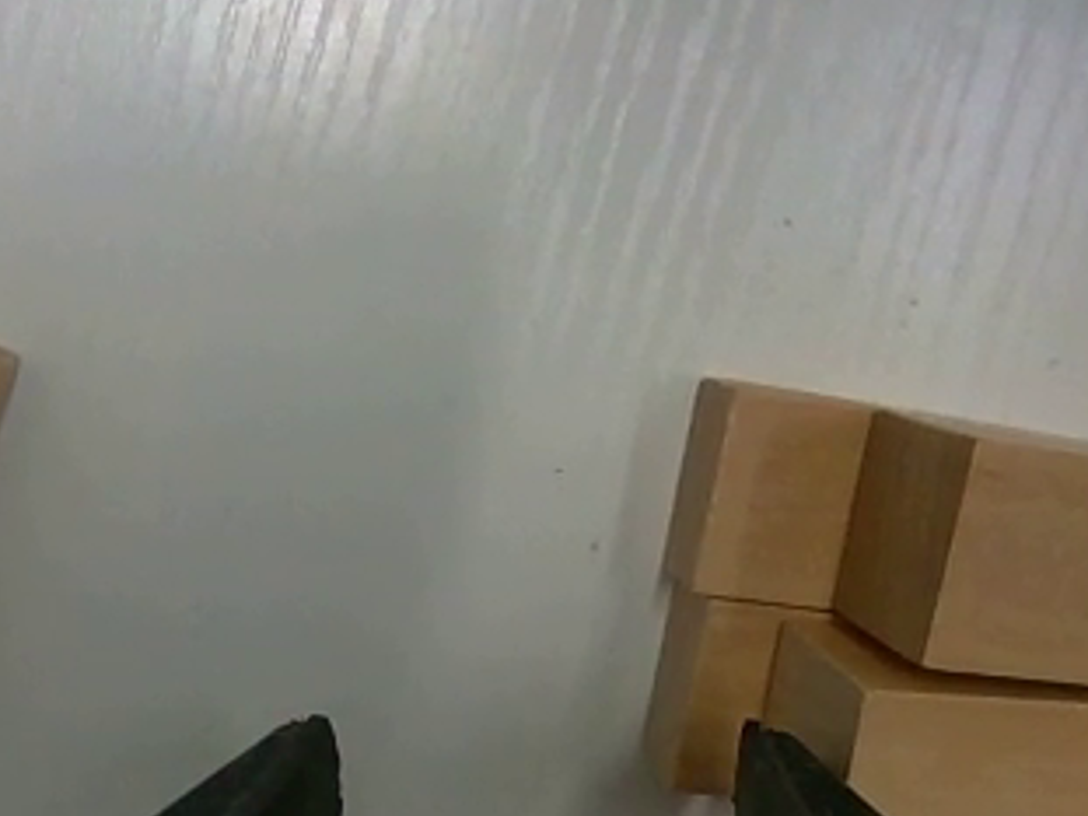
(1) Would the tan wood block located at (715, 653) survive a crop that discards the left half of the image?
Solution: yes
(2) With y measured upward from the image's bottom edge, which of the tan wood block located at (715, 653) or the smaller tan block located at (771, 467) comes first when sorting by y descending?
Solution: the smaller tan block
